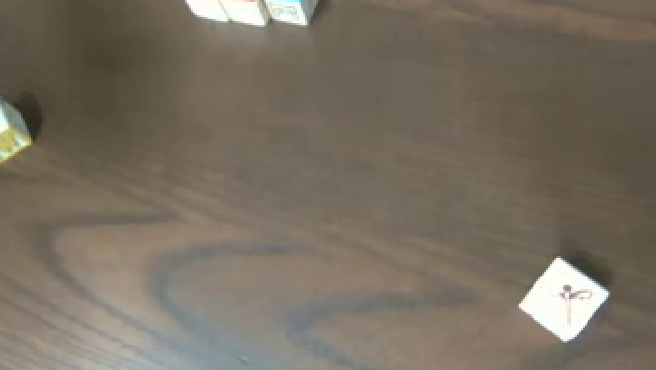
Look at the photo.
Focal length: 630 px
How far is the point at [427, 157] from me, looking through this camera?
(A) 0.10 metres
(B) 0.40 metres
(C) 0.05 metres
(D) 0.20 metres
B
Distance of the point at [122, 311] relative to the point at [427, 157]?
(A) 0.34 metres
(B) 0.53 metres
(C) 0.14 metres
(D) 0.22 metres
D
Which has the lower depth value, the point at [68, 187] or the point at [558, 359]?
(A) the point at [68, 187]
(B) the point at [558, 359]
B
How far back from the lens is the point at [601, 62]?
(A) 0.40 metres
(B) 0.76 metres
A
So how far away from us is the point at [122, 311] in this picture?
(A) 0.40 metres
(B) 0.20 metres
A
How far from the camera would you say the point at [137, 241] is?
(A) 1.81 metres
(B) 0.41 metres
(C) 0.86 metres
B
